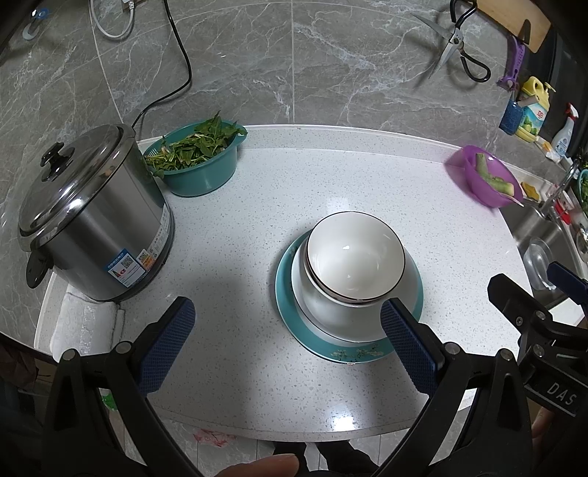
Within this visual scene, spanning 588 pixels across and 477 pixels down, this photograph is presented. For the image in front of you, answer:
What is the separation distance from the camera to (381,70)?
0.343 metres

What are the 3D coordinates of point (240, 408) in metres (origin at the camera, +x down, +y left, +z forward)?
(0.214, 0.058, 0.219)

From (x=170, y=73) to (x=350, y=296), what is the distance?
541mm

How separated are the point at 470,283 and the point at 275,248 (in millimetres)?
362

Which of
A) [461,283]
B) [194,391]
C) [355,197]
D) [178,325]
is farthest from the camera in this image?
[355,197]

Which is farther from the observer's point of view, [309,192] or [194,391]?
[309,192]

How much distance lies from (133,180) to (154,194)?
58mm

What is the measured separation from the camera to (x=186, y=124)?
0.462 m

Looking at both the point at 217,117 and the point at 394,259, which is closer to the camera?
the point at 394,259

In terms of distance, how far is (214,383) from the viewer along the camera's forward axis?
0.237 metres

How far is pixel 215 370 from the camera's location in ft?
0.813

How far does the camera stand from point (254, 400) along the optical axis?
0.226 meters

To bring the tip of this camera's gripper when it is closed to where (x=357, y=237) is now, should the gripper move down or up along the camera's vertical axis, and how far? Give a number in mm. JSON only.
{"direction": "up", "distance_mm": 35}

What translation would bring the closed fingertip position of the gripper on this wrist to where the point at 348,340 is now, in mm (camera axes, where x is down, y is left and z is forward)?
(67, -61, 71)

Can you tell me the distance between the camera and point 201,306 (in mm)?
300

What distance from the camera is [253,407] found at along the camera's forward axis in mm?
221

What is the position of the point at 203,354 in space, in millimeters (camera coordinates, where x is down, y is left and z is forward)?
(156, 113, 260)

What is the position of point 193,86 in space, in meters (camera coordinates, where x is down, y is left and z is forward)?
(-0.333, 0.205, 0.383)

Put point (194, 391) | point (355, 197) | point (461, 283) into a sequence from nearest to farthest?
point (194, 391) < point (461, 283) < point (355, 197)

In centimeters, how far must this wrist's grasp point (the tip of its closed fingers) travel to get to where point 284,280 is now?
14.5

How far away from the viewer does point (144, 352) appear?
60mm

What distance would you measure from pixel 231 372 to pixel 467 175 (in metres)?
0.652

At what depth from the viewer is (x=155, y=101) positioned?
39.7 cm

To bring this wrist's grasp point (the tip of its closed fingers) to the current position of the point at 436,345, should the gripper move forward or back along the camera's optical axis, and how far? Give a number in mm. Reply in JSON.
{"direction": "back", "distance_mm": 69}

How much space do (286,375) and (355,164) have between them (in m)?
0.440

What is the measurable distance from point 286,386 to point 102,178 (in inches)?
12.94

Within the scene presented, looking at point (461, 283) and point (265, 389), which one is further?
point (461, 283)
